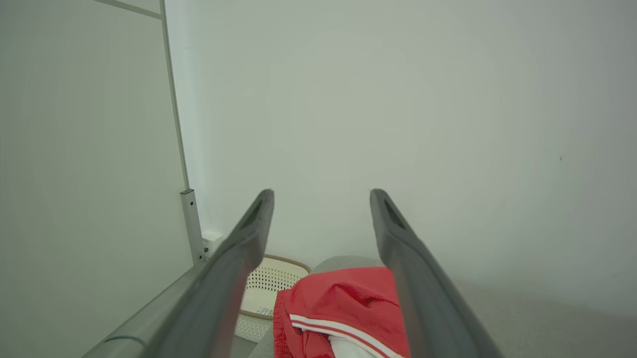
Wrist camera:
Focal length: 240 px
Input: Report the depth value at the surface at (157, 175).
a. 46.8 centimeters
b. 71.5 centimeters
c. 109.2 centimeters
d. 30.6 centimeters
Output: b. 71.5 centimeters
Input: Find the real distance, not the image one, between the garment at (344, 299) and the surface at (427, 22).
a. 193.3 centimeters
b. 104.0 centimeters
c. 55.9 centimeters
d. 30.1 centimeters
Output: c. 55.9 centimeters
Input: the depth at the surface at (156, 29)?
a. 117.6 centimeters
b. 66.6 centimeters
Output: b. 66.6 centimeters
